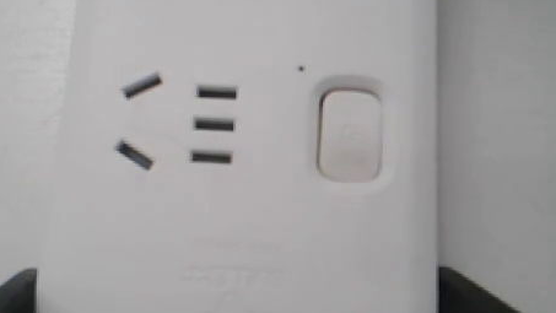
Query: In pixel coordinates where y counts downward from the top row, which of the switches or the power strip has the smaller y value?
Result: The switches
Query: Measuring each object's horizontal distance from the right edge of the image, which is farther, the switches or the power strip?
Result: The power strip
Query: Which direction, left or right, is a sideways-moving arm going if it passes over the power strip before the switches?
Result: Right
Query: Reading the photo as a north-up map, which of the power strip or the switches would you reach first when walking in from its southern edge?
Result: The power strip
